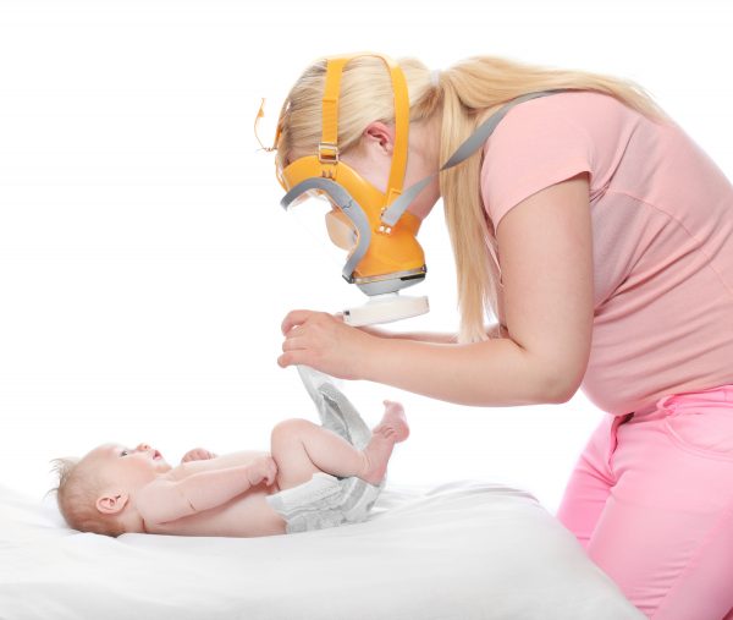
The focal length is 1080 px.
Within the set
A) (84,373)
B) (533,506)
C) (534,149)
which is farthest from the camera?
(84,373)

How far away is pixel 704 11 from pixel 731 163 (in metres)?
0.54

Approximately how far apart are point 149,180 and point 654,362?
2319mm

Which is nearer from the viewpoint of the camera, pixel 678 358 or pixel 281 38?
pixel 678 358

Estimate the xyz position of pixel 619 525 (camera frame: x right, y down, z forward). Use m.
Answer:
(0.42, 0.36, 1.79)

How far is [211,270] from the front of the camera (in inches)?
146

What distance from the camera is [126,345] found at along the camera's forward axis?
12.1 ft

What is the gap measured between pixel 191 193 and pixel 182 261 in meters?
0.23

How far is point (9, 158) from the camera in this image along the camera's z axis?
372cm

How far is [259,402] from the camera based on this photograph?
3619mm

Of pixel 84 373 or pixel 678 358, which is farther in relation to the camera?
pixel 84 373

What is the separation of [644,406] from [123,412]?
215cm

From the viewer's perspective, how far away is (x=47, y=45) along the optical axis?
3.68 meters

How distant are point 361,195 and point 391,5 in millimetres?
2018

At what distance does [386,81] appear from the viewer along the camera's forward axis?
5.91 ft

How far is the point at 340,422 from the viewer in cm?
208

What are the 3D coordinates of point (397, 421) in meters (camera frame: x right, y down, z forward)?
(0.06, 0.21, 2.07)

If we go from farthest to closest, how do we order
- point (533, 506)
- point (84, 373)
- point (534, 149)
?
point (84, 373)
point (533, 506)
point (534, 149)

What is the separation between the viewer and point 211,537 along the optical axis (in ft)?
6.42

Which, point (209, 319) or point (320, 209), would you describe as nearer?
point (320, 209)

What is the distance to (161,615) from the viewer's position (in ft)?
5.19

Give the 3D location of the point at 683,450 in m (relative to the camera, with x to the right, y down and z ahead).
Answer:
(0.52, 0.23, 1.76)

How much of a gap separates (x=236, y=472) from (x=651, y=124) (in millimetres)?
942
